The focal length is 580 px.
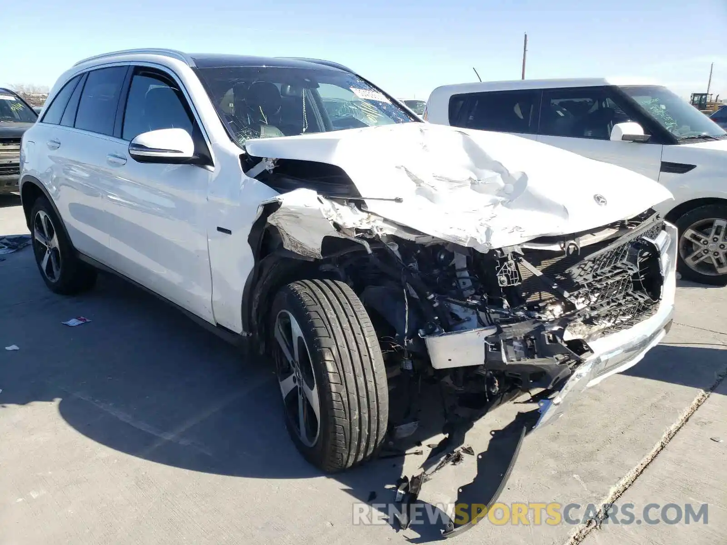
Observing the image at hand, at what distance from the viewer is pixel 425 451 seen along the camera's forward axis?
113 inches

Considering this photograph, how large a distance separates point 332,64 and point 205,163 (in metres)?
1.76

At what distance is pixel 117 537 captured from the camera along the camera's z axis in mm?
2391

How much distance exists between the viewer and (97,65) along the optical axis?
4508 millimetres

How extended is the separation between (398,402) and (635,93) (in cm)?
459

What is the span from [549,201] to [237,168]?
5.04 feet

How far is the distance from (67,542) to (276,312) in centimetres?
127

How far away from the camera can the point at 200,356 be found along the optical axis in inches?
157

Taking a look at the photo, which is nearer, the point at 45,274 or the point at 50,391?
the point at 50,391

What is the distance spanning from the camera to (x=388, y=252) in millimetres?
2643

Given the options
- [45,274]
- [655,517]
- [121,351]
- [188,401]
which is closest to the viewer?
[655,517]

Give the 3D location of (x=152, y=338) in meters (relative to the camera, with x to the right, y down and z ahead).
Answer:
(-1.55, 0.49, 4.29)

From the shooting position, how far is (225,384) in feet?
11.8

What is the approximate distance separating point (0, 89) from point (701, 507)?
12025mm

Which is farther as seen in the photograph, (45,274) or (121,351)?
(45,274)

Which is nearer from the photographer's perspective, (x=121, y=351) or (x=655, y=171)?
(x=121, y=351)

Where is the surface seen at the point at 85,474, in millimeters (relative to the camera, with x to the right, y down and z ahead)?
(-1326, 964, 2787)

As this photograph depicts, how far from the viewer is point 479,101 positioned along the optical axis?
23.4ft

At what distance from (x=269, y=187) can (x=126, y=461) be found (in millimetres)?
1522

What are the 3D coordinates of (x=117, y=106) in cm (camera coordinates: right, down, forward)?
(-171, -116, 407)

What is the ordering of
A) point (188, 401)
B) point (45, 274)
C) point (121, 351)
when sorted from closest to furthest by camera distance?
point (188, 401) → point (121, 351) → point (45, 274)

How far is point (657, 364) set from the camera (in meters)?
3.80

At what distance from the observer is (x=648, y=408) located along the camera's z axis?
3273mm
